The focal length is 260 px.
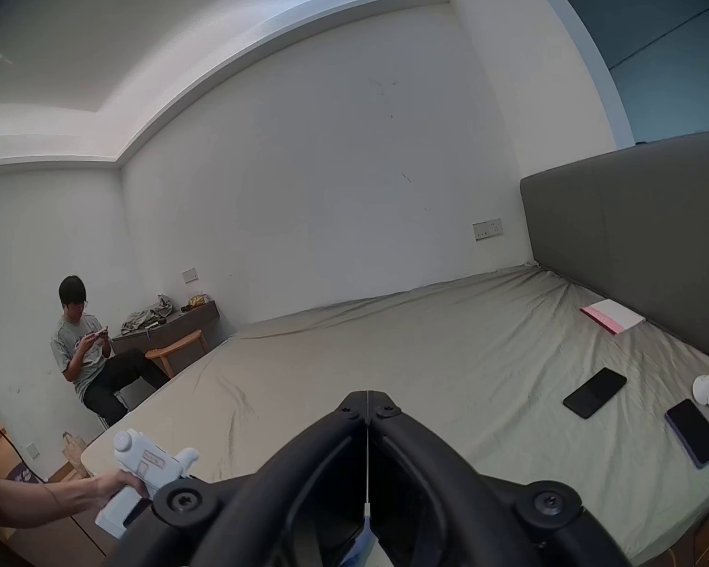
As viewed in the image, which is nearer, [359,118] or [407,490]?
[407,490]

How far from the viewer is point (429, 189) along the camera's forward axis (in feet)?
4.568

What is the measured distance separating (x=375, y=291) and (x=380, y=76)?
134.1 cm

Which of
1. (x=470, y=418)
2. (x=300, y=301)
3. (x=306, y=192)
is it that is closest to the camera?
(x=470, y=418)

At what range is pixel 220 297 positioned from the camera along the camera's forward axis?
74.65 inches

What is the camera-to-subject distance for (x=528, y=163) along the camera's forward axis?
43.85 inches

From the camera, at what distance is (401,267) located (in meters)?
1.539

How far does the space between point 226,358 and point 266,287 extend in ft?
2.072

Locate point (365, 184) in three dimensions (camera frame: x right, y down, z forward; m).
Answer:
(0.060, -0.576, 1.466)

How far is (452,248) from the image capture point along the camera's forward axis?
1445mm

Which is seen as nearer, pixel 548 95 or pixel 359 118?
pixel 548 95

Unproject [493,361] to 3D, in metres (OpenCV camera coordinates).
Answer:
(0.383, 0.216, 0.644)

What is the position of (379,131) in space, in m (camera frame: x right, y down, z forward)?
(0.138, -0.883, 1.367)

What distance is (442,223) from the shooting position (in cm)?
142.4

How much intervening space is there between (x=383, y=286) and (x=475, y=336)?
32.95 inches

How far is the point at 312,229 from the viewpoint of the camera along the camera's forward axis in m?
1.600

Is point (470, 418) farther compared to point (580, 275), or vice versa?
point (580, 275)

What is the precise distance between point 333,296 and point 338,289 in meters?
0.055

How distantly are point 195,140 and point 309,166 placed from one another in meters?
1.055

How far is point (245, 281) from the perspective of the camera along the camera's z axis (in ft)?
5.922

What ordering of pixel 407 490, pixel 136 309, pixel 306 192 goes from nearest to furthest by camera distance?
pixel 407 490, pixel 306 192, pixel 136 309

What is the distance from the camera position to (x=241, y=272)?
5.882 ft

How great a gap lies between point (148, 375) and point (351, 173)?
1846mm
